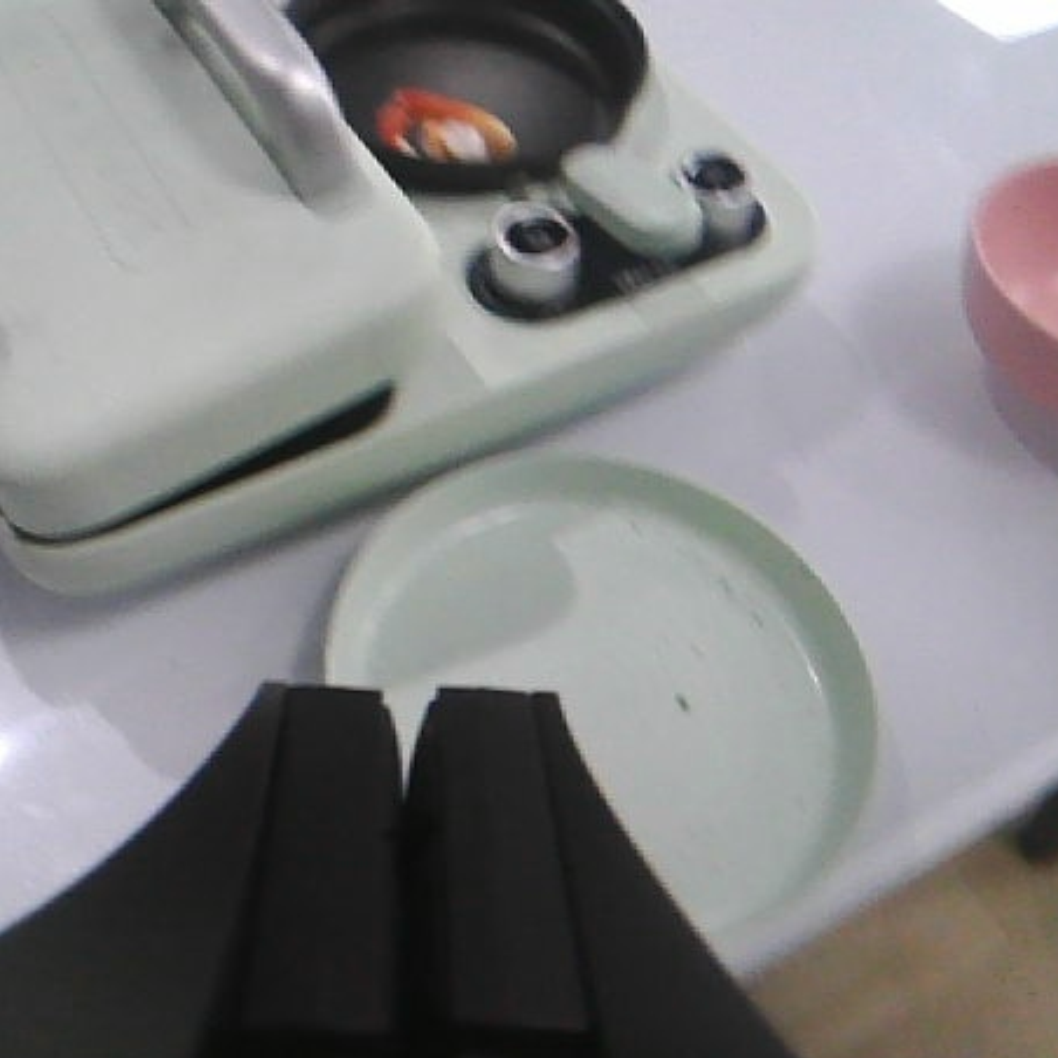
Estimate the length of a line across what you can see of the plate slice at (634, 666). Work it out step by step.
True size ≈ 18.5 cm
Opposite edges: (391, 514), (859, 807)
Apparent size = √((859 − 391)² + (807 − 514)²) = 552 px
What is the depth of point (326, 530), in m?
0.45
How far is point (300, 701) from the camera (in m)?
0.11
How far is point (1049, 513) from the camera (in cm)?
46.3
